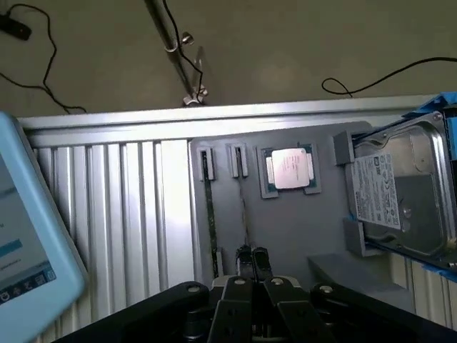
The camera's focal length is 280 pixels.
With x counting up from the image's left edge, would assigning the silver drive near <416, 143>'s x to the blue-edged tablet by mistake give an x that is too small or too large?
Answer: Too large
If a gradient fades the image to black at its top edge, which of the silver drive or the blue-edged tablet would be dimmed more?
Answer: The silver drive
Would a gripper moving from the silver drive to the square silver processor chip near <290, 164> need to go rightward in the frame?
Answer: No
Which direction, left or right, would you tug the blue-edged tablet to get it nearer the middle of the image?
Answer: Right
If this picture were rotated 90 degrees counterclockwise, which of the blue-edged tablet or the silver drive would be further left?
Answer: The silver drive
